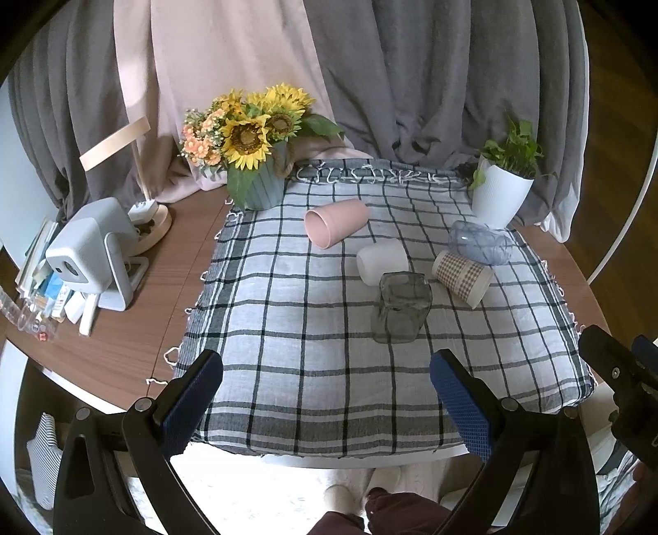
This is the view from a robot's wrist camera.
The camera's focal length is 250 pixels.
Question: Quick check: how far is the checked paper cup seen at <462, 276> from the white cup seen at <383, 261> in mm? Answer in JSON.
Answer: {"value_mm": 127}

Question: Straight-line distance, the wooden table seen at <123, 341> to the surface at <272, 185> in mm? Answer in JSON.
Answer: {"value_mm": 435}

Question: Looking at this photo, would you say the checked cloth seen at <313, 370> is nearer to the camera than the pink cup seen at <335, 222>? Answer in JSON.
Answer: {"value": true}

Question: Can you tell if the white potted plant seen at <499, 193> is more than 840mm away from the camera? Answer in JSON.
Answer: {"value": false}

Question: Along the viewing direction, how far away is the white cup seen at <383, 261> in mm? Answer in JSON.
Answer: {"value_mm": 362}

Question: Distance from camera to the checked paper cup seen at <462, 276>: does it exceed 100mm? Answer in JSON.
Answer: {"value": true}

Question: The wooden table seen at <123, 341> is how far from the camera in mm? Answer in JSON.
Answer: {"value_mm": 336}

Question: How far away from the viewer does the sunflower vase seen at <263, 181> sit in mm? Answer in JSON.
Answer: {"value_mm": 486}

